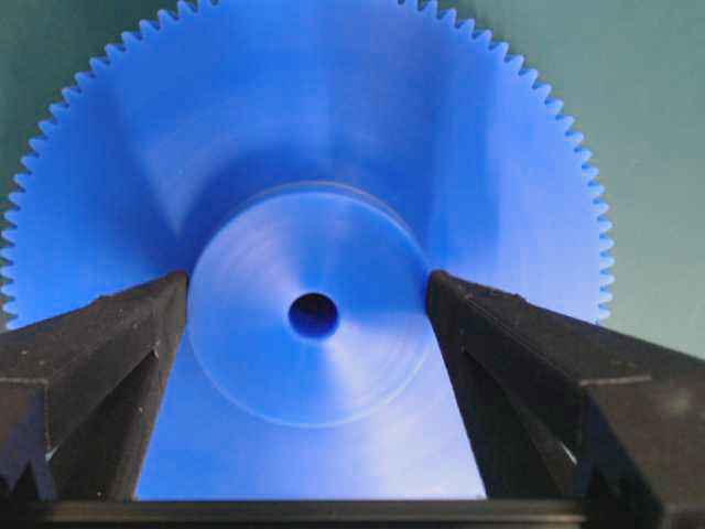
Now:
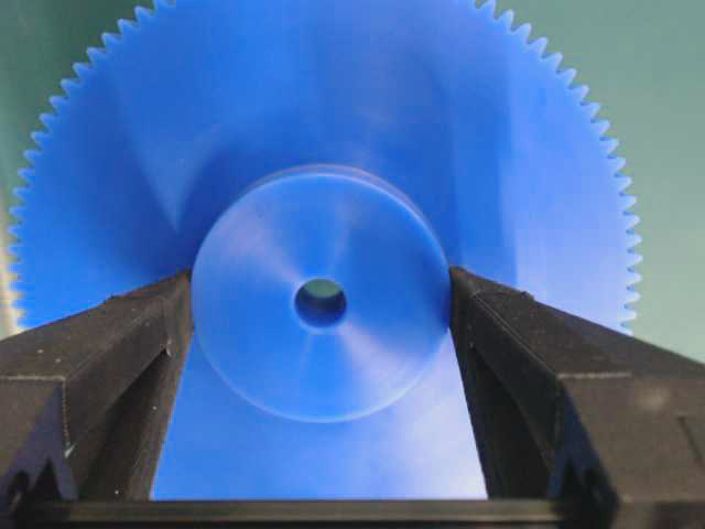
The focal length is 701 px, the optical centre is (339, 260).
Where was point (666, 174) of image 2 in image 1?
out of view
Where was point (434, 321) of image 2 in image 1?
moved
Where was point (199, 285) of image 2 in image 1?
moved
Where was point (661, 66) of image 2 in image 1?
out of view
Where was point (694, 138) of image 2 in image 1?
out of view
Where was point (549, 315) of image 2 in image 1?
on the gripper
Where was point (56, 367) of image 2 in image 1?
on the gripper
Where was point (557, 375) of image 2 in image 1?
on the gripper
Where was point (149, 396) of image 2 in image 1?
on the gripper
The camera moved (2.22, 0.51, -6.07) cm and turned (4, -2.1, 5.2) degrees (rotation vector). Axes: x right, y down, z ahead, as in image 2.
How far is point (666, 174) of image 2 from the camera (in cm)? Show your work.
Match in image 1: out of view, so can't triangulate
Estimated depth ≈ 26.0 cm
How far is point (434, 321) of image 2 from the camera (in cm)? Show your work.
Match in image 1: it moved, so can't triangulate
Estimated depth ≈ 16.4 cm
